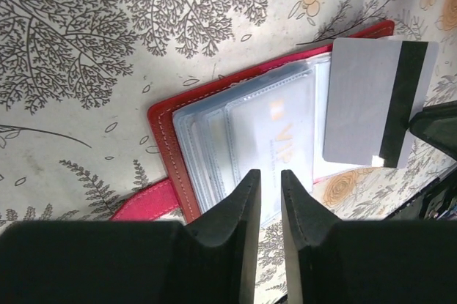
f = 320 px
> Down or up in the picture: which way must the grey credit card go to end up at the red cover seen at x=150, y=204?
down
> To back off from the red cover seen at x=150, y=204, should the gripper slide right or left?
right
> Someone wants to drag the red cover seen at x=150, y=204 to the grey credit card. Do they drag it right or left in the picture?
right
> Does the gripper overshoot the grey credit card with its fingertips when it advances 3 centimeters in its pointing direction?
no
